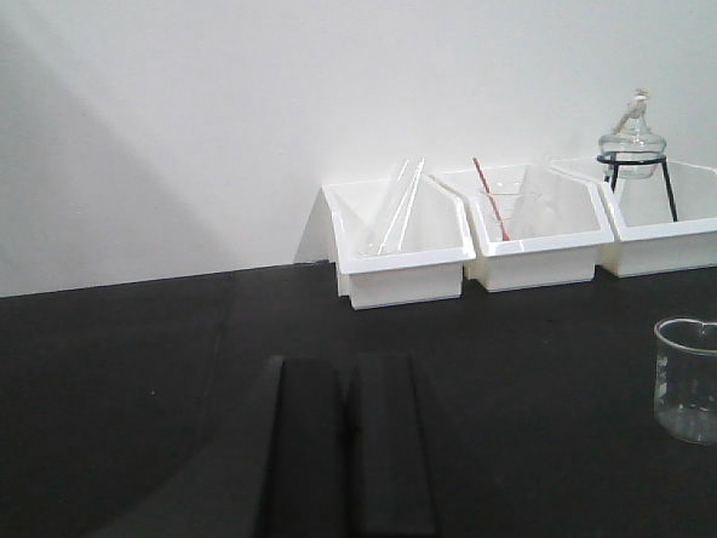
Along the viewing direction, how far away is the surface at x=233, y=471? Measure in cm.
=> roughly 8cm
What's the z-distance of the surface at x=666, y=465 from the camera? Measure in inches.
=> roughly 16in
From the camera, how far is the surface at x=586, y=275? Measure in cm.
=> roughly 72cm
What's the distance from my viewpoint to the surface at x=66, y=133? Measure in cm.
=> roughly 78cm
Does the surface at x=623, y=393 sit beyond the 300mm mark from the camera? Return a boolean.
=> true
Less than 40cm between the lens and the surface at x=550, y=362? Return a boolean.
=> false
